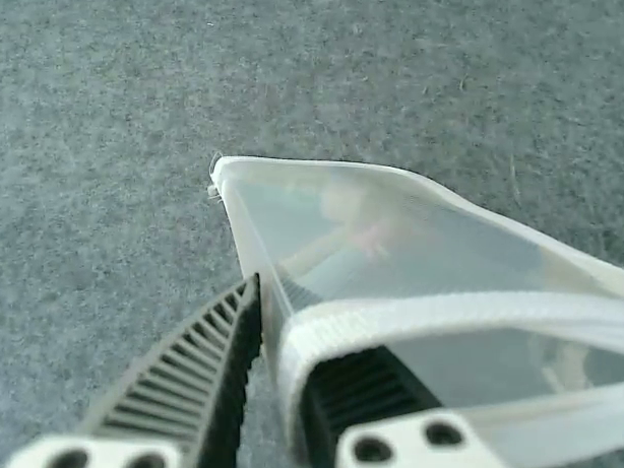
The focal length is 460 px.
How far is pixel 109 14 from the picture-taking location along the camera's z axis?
32.3 centimetres

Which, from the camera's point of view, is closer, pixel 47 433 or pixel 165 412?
pixel 165 412

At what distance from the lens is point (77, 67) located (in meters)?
0.313

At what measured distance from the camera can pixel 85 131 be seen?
0.301m

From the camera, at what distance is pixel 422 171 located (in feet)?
0.956

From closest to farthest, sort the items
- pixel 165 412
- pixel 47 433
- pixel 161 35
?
1. pixel 165 412
2. pixel 47 433
3. pixel 161 35

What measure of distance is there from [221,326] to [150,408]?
0.100 feet

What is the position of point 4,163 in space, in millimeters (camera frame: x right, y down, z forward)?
(-198, -45, 297)

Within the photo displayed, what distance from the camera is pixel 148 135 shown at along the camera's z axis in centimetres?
30.0

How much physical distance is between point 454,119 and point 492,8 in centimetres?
9.0

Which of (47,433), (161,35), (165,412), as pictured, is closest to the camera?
(165,412)

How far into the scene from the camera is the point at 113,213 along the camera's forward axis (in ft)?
0.946

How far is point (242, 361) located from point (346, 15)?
282 millimetres

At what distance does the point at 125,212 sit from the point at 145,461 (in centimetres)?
24.1

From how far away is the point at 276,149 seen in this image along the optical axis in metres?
0.297

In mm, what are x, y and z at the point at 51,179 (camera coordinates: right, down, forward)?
(-166, -35, 294)

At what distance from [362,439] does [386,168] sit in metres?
0.234

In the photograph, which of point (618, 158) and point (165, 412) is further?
point (618, 158)

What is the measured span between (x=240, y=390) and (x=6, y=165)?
27.5 cm

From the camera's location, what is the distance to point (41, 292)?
0.909ft

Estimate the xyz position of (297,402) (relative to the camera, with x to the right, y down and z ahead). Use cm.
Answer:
(-0.3, 3.6, 9.8)

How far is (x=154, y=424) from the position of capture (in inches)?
3.14

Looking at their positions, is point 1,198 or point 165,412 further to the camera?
point 1,198
